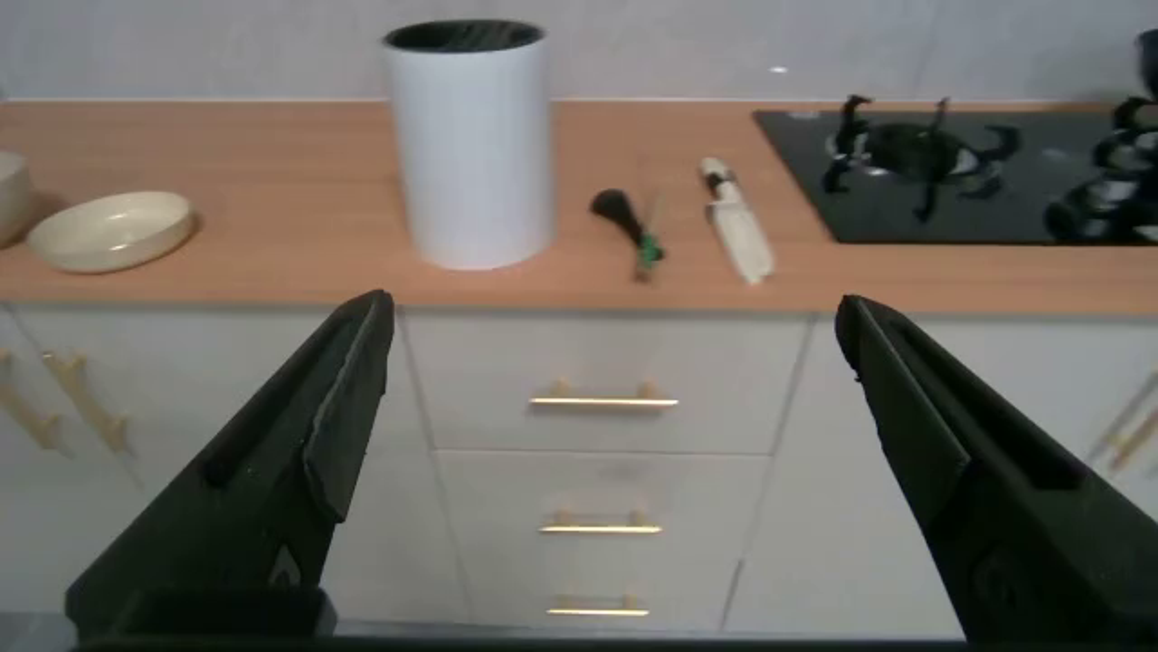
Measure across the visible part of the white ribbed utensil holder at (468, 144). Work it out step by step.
Physical size ≈ 13.2 cm
Opposite edges: (398, 150), (551, 138)
Apparent size = √((551 - 398)² + (150 - 138)²) = 153 px
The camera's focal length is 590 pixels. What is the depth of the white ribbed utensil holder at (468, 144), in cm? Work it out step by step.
Distance from the camera = focal length × physical size / apparent size = 590 × 13.2 / 153 = 50.9 cm
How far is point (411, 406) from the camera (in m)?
0.632
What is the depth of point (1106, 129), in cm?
84.2
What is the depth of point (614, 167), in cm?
73.3
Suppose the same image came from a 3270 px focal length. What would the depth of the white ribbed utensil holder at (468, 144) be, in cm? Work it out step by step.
Distance from the camera = focal length × physical size / apparent size = 3270 × 13.2 / 153 = 282.1 cm
